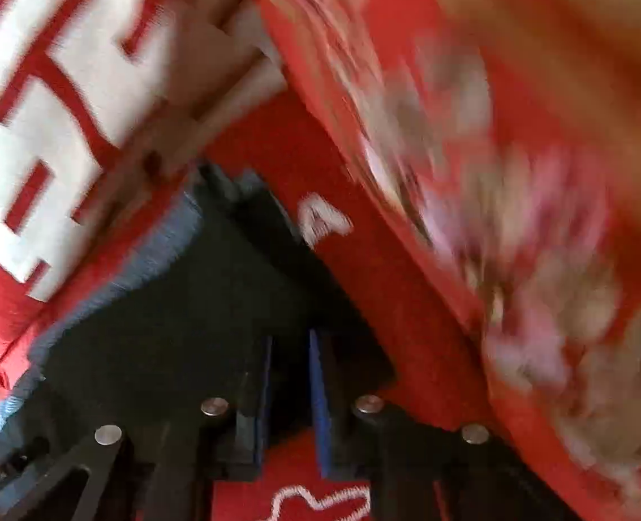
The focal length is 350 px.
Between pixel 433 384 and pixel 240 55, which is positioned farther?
pixel 240 55

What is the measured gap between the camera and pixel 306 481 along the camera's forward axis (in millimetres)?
152

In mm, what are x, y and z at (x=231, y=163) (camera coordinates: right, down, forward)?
(-62, -68, 232)

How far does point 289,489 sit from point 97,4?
11.33 inches

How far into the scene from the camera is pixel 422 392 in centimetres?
14.5

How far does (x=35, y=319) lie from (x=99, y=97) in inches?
10.62

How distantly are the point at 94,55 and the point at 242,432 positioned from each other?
0.212 m

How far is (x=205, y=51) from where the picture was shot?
18.9cm

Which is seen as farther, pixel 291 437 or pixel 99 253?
pixel 99 253

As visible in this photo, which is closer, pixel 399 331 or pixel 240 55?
pixel 399 331

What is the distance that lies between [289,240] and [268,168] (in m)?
0.059

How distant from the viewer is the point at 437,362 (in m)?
0.147

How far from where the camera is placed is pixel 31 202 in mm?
195

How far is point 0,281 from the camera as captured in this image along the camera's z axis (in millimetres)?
233

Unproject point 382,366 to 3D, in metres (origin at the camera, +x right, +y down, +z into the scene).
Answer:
(0.029, 0.048, 0.152)

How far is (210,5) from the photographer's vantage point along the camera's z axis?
165mm

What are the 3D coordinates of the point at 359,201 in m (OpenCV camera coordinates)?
(0.021, -0.031, 0.185)

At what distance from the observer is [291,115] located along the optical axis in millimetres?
224

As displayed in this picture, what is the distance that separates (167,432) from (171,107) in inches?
8.13

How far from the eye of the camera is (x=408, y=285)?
0.163 meters

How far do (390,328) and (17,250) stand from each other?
0.997 ft
